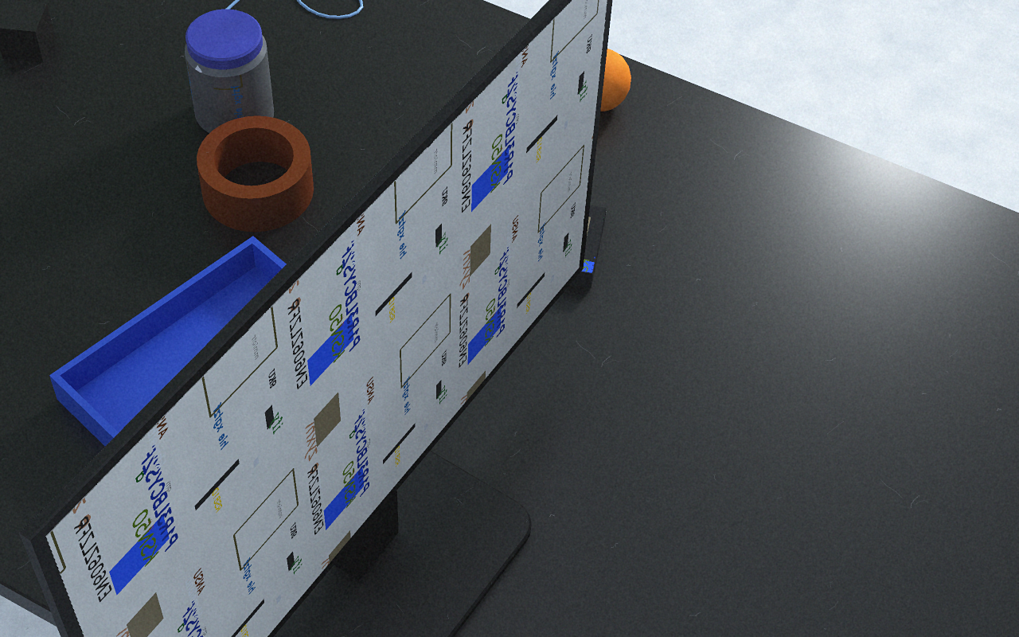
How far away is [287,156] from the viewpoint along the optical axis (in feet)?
5.247

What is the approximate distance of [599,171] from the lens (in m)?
1.632

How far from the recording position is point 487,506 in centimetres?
137.9

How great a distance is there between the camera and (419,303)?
1134 mm

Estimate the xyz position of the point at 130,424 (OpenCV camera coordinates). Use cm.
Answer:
(-20.4, 5.7, 88.0)

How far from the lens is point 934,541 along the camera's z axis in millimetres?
1384

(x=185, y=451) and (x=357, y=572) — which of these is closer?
(x=185, y=451)

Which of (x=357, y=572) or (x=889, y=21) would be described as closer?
(x=357, y=572)

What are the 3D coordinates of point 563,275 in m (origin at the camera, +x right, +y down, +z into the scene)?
(0.046, -0.037, 1.380)

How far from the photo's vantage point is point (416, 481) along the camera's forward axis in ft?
4.564

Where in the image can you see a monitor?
(351, 390)

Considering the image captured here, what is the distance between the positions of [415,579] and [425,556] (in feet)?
0.075

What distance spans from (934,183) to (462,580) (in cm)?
65.6

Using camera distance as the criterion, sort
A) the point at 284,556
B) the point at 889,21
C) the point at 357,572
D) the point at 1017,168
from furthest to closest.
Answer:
the point at 889,21
the point at 1017,168
the point at 357,572
the point at 284,556

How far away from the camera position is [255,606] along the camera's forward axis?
3.737ft

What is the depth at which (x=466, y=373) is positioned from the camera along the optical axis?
4.219ft

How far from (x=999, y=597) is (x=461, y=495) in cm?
45.6

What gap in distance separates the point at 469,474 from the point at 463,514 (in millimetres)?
40
